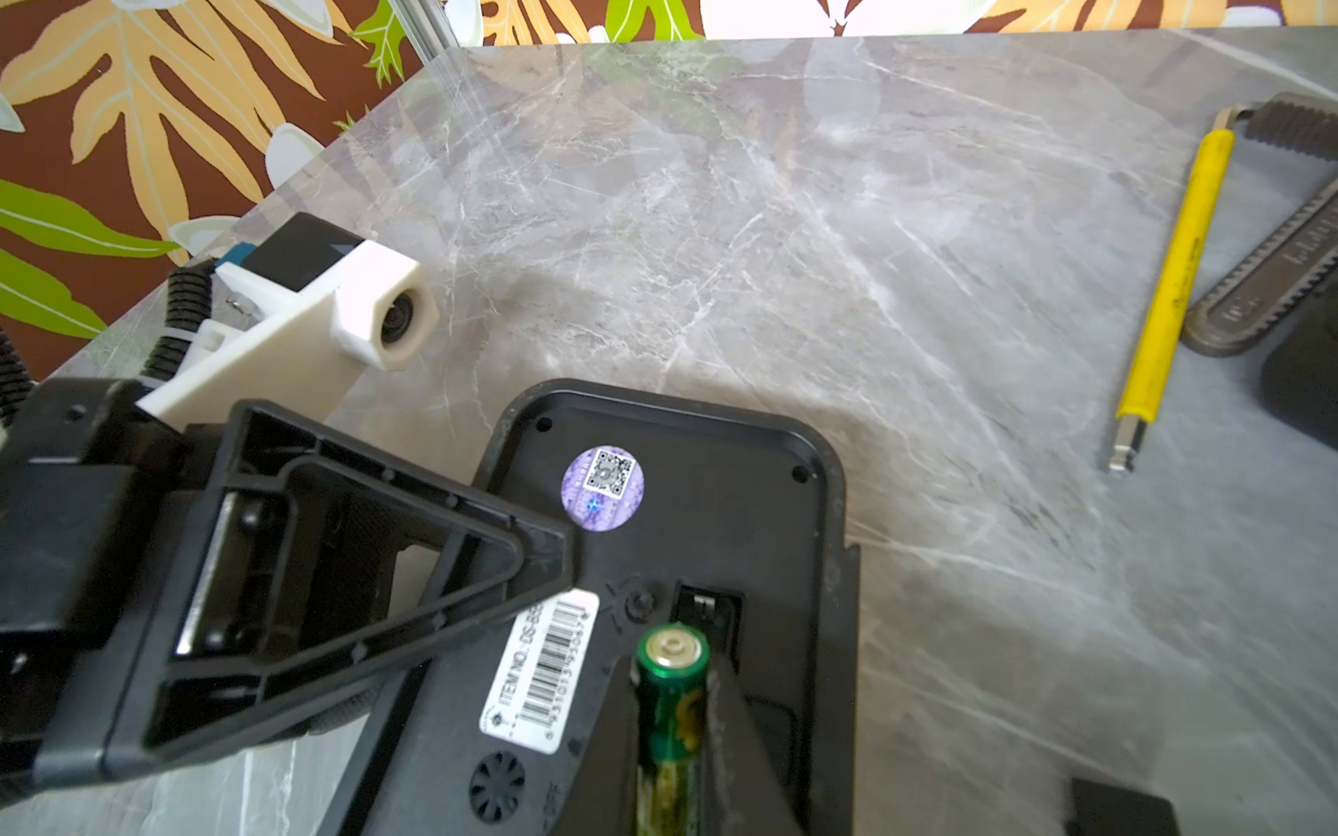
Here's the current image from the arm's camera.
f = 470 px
**how wide would u say the round purple sticker at (601, 483) is
Tell me briefly.**
About 24 millimeters across.

**Which has more distance from the camera: the green battery at (676, 651) or the round purple sticker at (601, 483)? Answer in a sentence.**
The round purple sticker is further.

